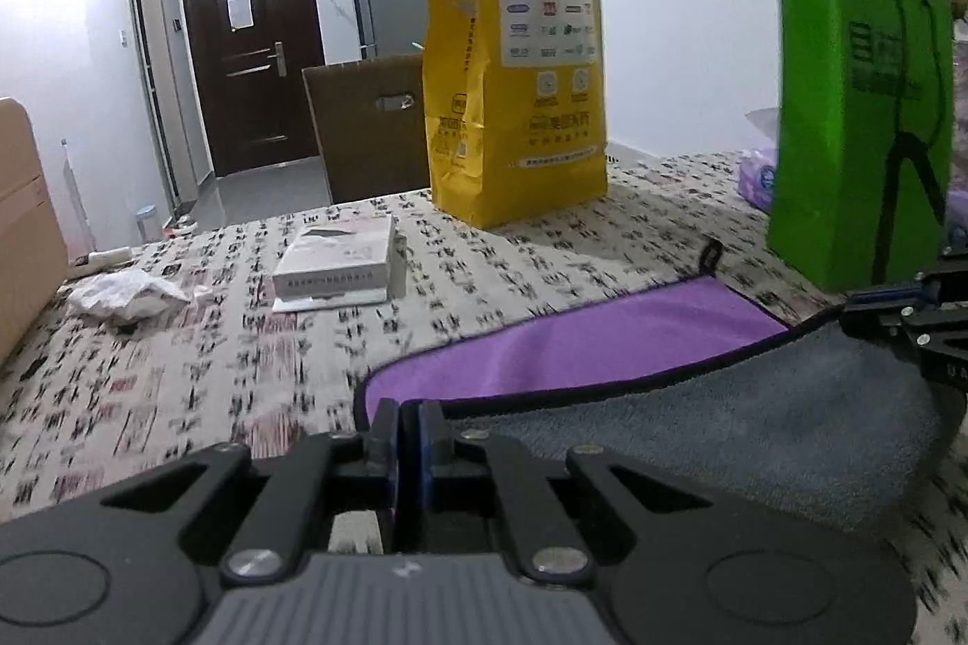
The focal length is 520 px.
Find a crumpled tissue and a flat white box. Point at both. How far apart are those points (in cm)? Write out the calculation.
Crumpled tissue: at (127, 296), depth ≈ 42.4 cm
Flat white box: at (338, 261), depth ≈ 43.5 cm
Difference across the image ≈ 19.9 cm
Depth difference = 43.5 - 42.4 = 1.1 cm
Straight-line distance = √(difference across the image² + depth difference²) = √(19.9² + 1.1²) = 19.9 cm
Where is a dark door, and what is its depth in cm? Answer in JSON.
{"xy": [253, 54], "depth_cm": 419.4}
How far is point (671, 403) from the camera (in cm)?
22.8
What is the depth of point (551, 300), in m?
0.380
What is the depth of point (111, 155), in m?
2.407
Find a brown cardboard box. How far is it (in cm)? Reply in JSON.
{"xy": [370, 125], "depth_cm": 116.5}
